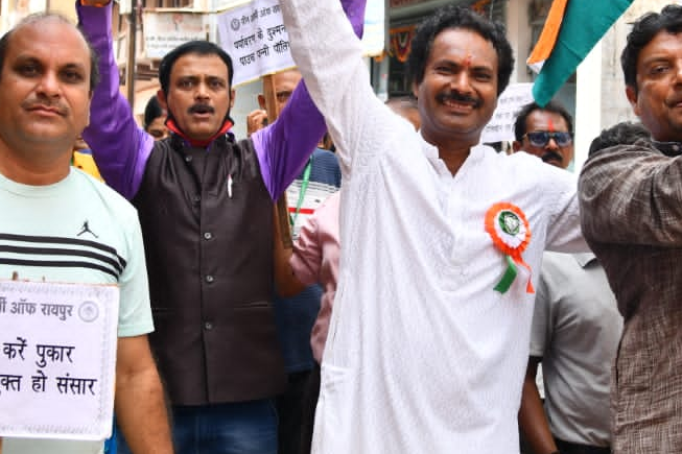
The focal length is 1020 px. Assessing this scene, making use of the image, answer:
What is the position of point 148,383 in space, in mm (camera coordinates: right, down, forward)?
(-461, 369, 2510)

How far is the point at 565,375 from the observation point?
3.43m

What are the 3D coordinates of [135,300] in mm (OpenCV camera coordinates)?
(-493, 170, 2485)

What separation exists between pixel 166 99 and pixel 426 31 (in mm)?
1062

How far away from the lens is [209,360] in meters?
3.21

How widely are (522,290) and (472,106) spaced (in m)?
0.50

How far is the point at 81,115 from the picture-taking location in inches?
95.0

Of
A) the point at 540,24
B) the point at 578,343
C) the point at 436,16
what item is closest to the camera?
the point at 436,16

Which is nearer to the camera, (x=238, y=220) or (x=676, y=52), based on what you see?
(x=676, y=52)

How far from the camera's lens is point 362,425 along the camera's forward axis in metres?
2.56

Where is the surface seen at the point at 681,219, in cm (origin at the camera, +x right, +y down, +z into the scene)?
(70, -2, 212)

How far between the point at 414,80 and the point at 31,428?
4.77ft

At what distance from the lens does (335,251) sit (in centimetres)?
365

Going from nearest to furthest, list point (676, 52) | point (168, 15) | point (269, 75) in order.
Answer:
point (676, 52) < point (269, 75) < point (168, 15)

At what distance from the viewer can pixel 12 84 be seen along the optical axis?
234 centimetres

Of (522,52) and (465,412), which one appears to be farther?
(522,52)

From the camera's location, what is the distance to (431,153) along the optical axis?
8.88ft

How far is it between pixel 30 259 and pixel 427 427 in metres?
1.00

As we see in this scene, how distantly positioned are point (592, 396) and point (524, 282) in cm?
91

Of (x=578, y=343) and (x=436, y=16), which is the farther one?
(x=578, y=343)

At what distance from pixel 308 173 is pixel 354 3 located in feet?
5.93

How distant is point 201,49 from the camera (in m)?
3.58

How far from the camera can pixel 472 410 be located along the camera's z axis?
250 cm
